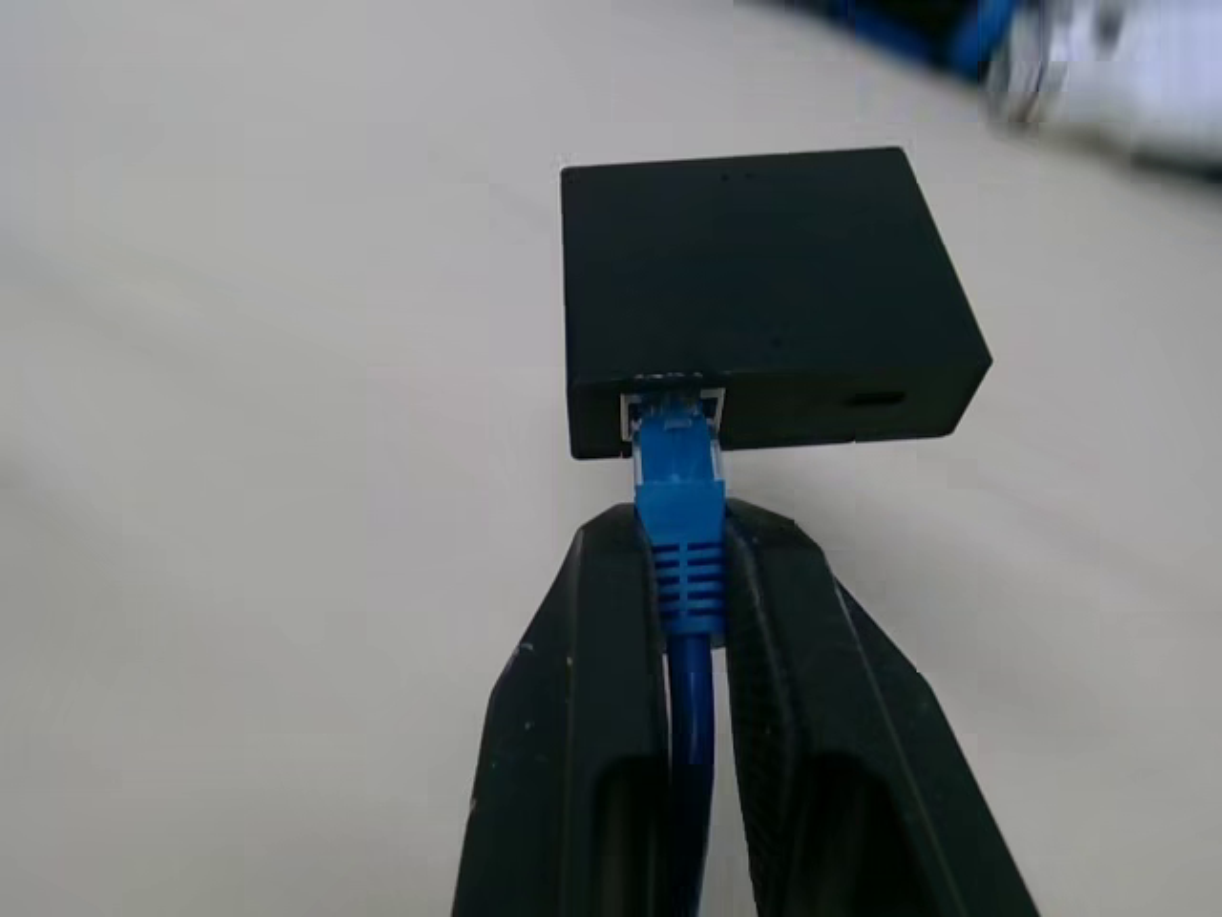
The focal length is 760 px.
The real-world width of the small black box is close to 5 centimetres.
